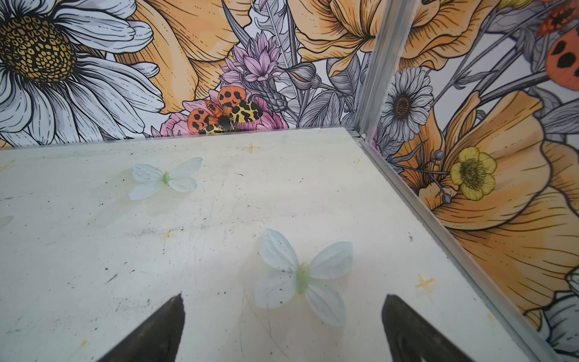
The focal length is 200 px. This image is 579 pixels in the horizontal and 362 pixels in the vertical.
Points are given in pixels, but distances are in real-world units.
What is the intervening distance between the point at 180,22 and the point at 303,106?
24.6cm

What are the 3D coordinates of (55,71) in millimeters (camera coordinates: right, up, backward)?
(-363, 179, -323)

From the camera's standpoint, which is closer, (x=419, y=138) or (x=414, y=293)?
(x=414, y=293)

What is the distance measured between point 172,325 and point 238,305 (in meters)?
0.11

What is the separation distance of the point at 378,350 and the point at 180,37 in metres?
0.46

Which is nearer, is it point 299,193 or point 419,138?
point 299,193

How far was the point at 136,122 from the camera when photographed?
0.40 m

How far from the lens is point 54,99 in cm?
34.5

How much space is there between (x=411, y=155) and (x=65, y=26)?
57.2 centimetres

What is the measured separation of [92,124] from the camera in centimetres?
38.2

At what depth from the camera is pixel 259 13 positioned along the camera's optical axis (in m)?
0.32

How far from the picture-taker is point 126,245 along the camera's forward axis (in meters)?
0.23

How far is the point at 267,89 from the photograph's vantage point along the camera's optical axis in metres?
0.40

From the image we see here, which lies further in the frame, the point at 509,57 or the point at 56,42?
the point at 56,42

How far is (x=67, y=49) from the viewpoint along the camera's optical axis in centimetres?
30.9

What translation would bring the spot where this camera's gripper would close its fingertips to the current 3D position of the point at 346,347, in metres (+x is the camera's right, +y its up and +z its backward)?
(0.052, -0.069, -0.072)

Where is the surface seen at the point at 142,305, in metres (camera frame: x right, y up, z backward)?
(-0.128, -0.097, -0.184)

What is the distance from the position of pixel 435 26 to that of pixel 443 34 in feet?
0.07

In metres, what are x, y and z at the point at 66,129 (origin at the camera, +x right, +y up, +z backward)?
(-0.407, 0.109, -0.380)

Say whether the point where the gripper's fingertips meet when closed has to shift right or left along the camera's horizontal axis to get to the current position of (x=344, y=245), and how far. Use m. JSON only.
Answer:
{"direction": "right", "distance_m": 0.070}

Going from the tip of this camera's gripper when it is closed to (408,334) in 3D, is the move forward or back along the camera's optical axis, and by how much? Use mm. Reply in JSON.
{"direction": "back", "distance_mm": 20}

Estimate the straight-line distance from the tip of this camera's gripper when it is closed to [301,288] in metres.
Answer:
0.11

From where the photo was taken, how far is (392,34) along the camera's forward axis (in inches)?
14.08

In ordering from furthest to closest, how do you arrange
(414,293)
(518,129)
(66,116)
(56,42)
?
(66,116)
(56,42)
(518,129)
(414,293)

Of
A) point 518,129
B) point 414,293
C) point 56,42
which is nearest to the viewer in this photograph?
point 414,293

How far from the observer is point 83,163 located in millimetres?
326

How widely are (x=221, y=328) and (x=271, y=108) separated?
37.2cm
